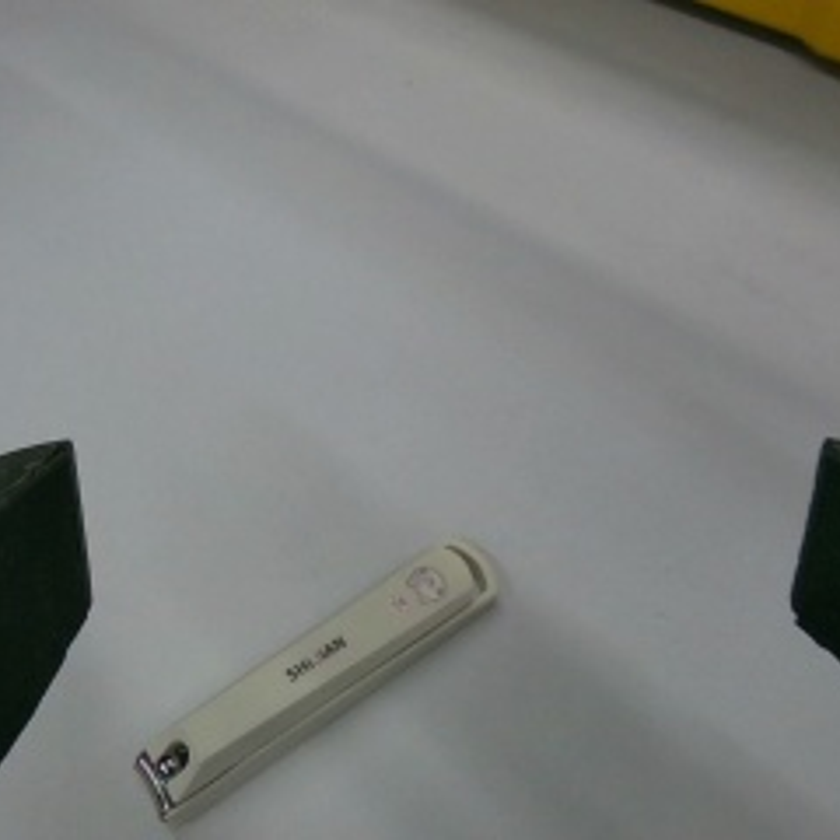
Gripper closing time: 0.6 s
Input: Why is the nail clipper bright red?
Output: It isn't red; it's cream.
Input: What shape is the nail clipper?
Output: It is a long, narrow bar with a rounded end.
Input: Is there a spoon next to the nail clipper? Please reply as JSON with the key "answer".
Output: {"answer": "no"}
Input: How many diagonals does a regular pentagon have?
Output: A regular pentagon has five diagonals.
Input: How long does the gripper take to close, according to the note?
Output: The gripper takes 0.6 s to close.
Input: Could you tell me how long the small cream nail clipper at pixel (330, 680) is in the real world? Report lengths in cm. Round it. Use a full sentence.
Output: The estimate for the length of the small cream nail clipper at pixel (330, 680) is 7 cm.
